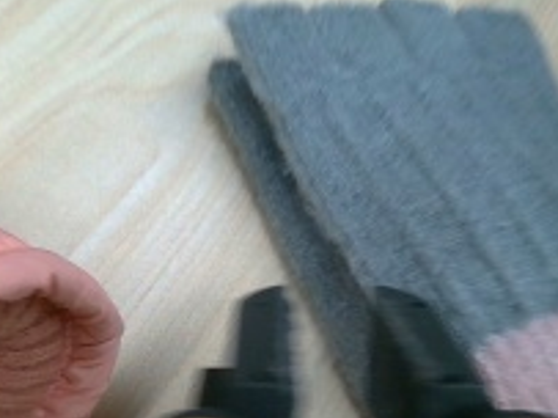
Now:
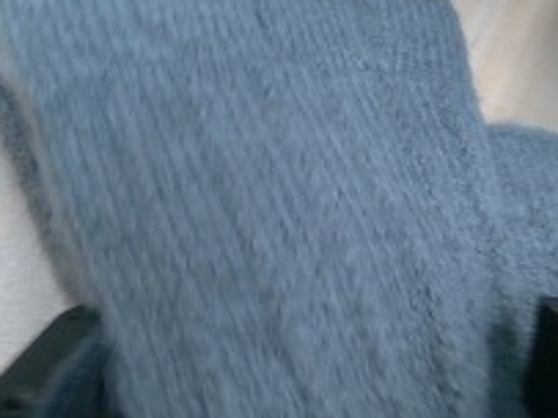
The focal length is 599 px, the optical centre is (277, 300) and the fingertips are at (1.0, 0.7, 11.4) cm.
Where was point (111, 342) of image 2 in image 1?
[361, 263]
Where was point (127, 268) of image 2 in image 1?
[363, 216]
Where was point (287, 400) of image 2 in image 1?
[491, 285]
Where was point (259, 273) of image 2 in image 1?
[456, 212]
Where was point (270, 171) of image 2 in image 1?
[445, 147]
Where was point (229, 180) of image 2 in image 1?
[420, 155]
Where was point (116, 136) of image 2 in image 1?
[336, 131]
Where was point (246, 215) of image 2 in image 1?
[438, 177]
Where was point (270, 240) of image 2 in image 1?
[458, 191]
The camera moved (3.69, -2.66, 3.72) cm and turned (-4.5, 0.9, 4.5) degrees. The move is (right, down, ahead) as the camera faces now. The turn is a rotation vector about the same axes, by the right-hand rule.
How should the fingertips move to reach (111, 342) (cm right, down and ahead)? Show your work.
In image 1: (361, 263)
Lens distortion: small
Without the rotation = (361, 263) rotated by (4.5, -0.9, -4.5) degrees = (347, 209)
Disparity in x = 347 - 111 = 236 px
Pixels from centre = 347 - 277 = 70 px
Depth = (focal length × move right - pixels from centre × move ahead) / disparity = (599 × 3.69 - 70 × 3.72) / 236 = (2210.31 - 260.4) / 236 = 1949.91 / 236 = 8.3 cm
Right of the camera = (x - centre x) × depth / focal length = (111 - 277) × 8.3 / 599 = -2.3 cm
Down from the camera = (y - centre y) × depth / focal length = (342 - 300) × 8.3 / 599 = 0.6 cm
From the fingertips = (right, down, depth) - fingertips = (-2.3, 0.6, 8.3) - (1.0, 0.7, 11.4) = (-3.3, -0.1, -3.1) cm
Between the fingers? maybe
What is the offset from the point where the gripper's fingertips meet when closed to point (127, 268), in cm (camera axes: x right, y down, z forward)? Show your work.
In image 1: (363, 216)
Lens distortion: small
Without the rotation = (363, 216) rotated by (4.5, -0.9, -4.5) degrees = (346, 161)
Disparity in x = 346 - 127 = 219 px
Pixels from centre = 346 - 277 = 69 px
Depth = (focal length × move right - pixels from centre × move ahead) / disparity = (599 × 3.69 - 69 × 3.72) / 219 = (2210.31 - 256.68) / 219 = 1953.63 / 219 = 8.9 cm
Right of the camera = (x - centre x) × depth / focal length = (127 - 277) × 8.9 / 599 = -2.2 cm
Down from the camera = (y - centre y) × depth / focal length = (268 - 300) × 8.9 / 599 = -0.5 cm
From the fingertips = (right, down, depth) - fingertips = (-2.2, -0.5, 8.9) - (1.0, 0.7, 11.4) = (-3.2, -1.2, -2.5) cm
Between the fingers? no
